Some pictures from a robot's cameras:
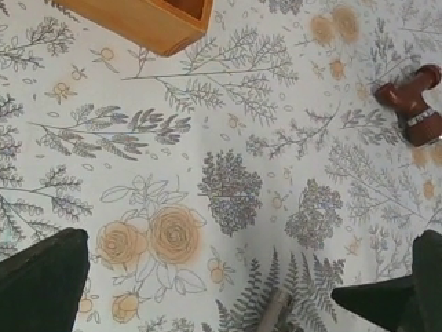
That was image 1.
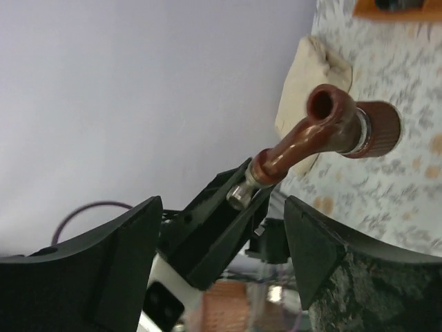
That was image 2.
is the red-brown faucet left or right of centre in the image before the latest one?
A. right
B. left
A. right
